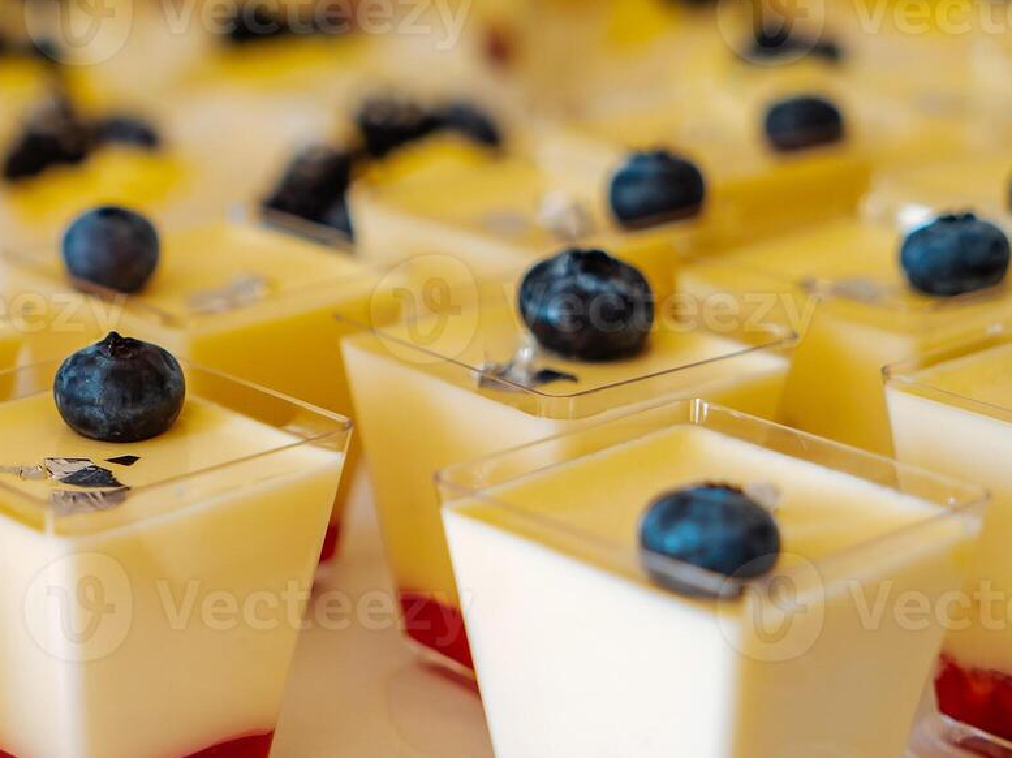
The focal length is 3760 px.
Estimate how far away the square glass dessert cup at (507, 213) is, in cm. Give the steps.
Edge pixels: (349, 199), (706, 226)
Physical size ≈ 5.8 cm
Size in the image = √((706 − 349)² + (226 − 199)²) = 358 px
Distance = focal length × physical size ÷ size in the image = 3760 × 5.8 ÷ 358 = 60.9 cm
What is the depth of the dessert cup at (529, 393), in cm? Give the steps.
Edge pixels: (403, 633), (792, 304)
Physical size ≈ 7.0 cm
Size in the image = √((792 − 403)² + (633 − 304)²) = 509 px
Distance = focal length × physical size ÷ size in the image = 3760 × 7.0 ÷ 509 = 51.7 cm
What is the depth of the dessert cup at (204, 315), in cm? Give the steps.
Edge pixels: (6, 251), (344, 371)
Physical size ≈ 5.2 cm
Size in the image = √((344 − 6)² + (371 − 251)²) = 359 px
Distance = focal length × physical size ÷ size in the image = 3760 × 5.2 ÷ 359 = 54.5 cm
